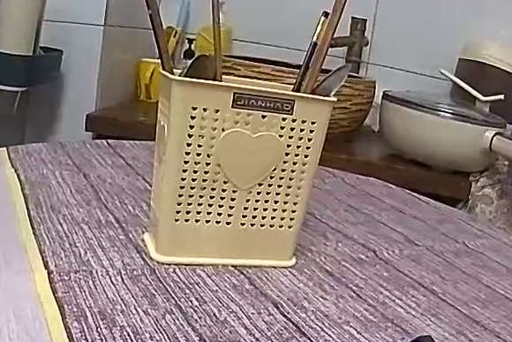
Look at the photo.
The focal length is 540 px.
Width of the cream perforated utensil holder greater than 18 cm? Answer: No
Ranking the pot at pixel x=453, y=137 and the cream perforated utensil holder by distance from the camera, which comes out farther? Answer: pot
